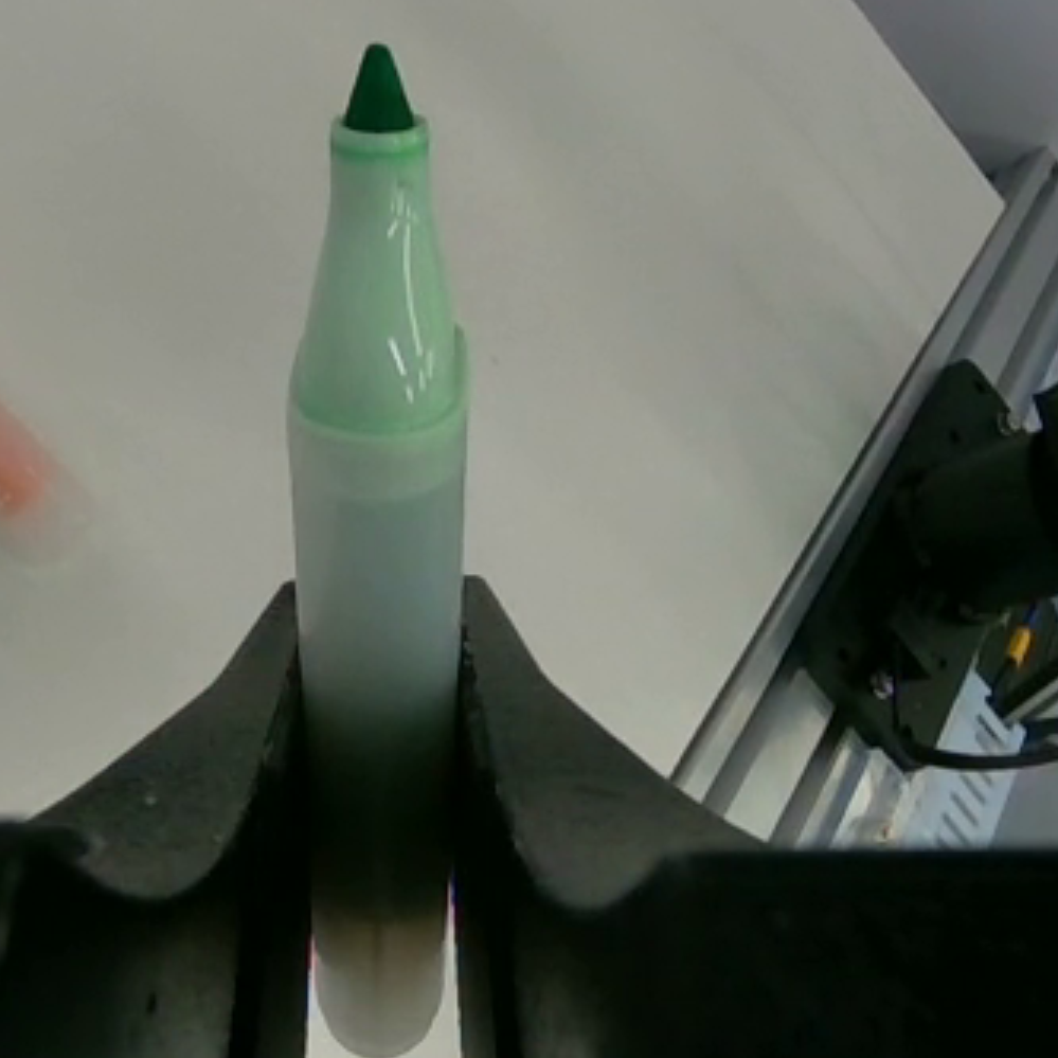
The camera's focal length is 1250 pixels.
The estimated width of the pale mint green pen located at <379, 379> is 1.3 centimeters.
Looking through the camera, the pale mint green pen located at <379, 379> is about 9.1 centimeters away.
